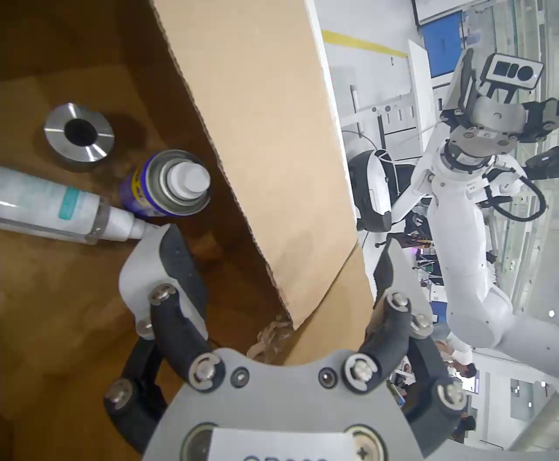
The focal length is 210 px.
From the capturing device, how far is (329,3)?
1640mm

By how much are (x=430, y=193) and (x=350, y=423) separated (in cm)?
42.4

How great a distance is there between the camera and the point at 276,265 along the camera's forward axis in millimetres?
123

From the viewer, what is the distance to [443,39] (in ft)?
12.672

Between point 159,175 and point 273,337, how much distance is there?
12.5 cm

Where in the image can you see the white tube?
(45,206)

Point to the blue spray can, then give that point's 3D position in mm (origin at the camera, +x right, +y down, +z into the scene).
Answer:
[167, 183], at (-70, -28, 122)

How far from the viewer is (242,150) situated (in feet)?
0.328

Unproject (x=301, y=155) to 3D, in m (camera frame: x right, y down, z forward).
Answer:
(0.011, -0.049, 0.136)

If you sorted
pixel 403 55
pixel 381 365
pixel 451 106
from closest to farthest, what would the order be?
1. pixel 381 365
2. pixel 451 106
3. pixel 403 55

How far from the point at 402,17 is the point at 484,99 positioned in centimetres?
512.1

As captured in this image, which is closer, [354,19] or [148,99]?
[148,99]

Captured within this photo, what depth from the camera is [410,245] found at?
2.571 m

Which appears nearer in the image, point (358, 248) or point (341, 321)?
point (341, 321)

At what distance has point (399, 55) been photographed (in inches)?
124.85

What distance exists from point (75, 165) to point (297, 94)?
6.22 inches

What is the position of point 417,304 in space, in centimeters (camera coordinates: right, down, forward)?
(5.5, 3.0, 8.4)

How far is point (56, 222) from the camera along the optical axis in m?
0.128

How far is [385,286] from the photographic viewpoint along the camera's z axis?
3.74 inches
